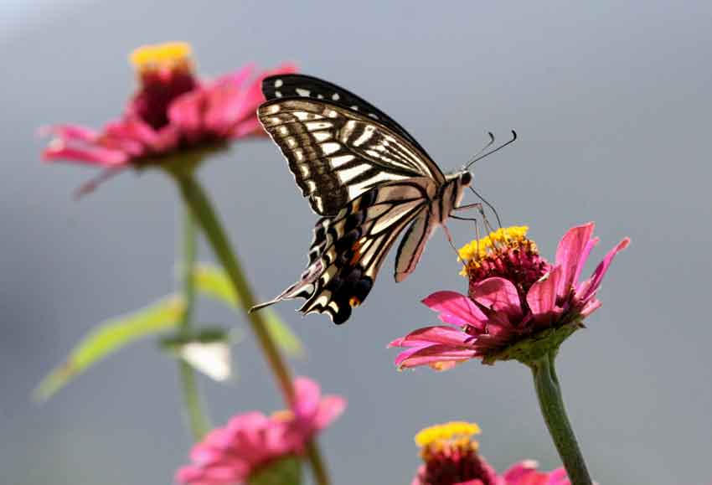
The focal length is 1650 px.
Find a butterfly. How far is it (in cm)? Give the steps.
Position in the image: (353, 190)
Edges: (318, 79), (396, 281)
Apparent span = sqrt((396 - 318)^2 + (281 - 79)^2) = 217 px
True span: about 5.1 cm
Distance from the camera = focal length * true span / apparent span = 1650 * 5.1 / 217 = 38.8 cm
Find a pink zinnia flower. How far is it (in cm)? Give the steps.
Position in the image: (167, 116)
Edges: (44, 158), (293, 70)
Apparent span = sqrt((293 - 44)^2 + (158 - 70)^2) = 264 px
True span: about 7.6 cm
Distance from the camera = focal length * true span / apparent span = 1650 * 7.6 / 264 = 47.5 cm
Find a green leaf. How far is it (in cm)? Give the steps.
Position in the image: (110, 342)
Edges: (33, 394), (181, 300)
Apparent span = sqrt((181 - 33)^2 + (394 - 300)^2) = 175 px
True span: about 5.0 cm
Distance from the camera = focal length * true span / apparent span = 1650 * 5.0 / 175 = 47.1 cm
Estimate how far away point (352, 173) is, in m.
0.397
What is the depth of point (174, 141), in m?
0.474
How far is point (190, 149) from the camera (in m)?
0.479
